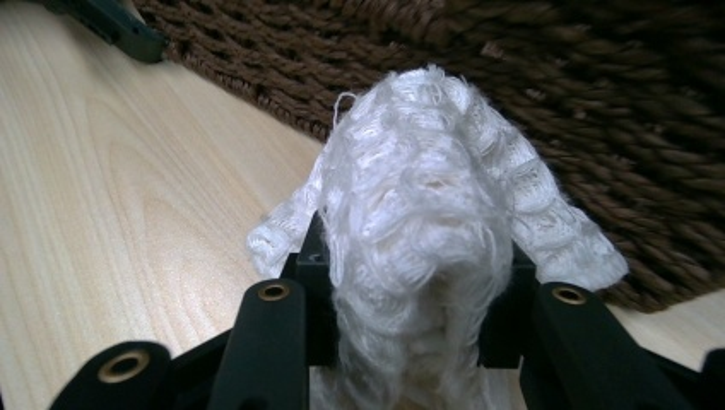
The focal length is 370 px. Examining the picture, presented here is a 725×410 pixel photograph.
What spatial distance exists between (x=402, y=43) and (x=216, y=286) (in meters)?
0.10

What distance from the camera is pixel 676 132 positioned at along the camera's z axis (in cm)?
7.2

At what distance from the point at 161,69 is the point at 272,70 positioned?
9.4 cm

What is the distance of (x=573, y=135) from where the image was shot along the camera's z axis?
0.284 ft

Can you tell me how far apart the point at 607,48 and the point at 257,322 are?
0.08 m

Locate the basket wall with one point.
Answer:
[599, 103]

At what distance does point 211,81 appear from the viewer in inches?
7.50

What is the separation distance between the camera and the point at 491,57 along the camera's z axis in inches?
3.31

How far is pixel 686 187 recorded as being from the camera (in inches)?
3.06

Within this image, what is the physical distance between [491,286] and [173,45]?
0.19 meters

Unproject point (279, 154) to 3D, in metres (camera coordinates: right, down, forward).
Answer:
(-0.037, -0.022, 0.166)

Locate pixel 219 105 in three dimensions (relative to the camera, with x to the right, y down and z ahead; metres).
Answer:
(-0.071, -0.050, 0.185)

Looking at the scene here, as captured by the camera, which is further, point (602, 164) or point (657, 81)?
point (602, 164)

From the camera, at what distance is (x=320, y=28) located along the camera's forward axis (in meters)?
0.11

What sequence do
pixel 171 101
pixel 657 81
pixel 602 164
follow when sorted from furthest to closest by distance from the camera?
pixel 171 101 → pixel 602 164 → pixel 657 81

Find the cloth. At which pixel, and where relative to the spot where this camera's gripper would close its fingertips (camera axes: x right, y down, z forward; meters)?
(428,171), offset (0.003, -0.013, -0.044)

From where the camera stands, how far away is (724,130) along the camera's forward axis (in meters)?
0.07

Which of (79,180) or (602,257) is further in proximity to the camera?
(79,180)

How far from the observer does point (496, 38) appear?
7.9 centimetres
